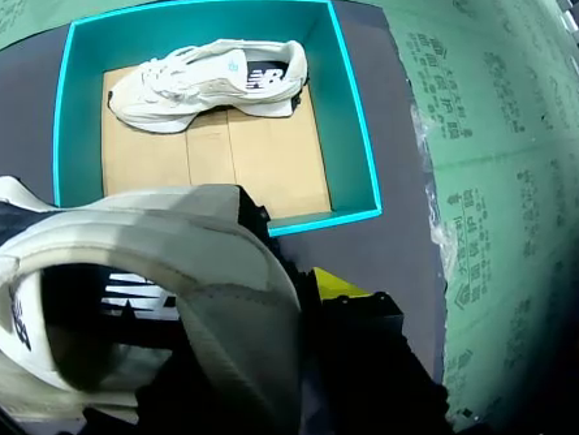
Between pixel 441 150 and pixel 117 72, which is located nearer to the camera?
pixel 117 72

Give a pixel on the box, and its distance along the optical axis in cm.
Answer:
[350,132], 33.1 cm

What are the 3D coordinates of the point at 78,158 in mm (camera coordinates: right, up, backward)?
(-270, 62, -272)

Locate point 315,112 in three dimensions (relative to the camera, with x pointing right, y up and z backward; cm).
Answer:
(4.2, 16.8, -42.1)

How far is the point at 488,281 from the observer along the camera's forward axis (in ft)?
5.219

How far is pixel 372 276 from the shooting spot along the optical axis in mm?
469

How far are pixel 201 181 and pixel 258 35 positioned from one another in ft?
0.794

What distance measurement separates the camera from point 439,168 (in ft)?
4.799

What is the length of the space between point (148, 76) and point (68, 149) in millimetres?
140

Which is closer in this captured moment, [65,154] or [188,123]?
[65,154]

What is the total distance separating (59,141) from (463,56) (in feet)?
8.005

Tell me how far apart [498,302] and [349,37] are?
7.271 feet

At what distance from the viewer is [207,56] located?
11.95 inches

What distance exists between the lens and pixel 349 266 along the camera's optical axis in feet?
1.501

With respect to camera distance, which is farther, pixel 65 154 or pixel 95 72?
pixel 95 72

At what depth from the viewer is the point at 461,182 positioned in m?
1.510

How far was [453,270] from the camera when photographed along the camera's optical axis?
148.5cm

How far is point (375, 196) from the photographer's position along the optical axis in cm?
30.9
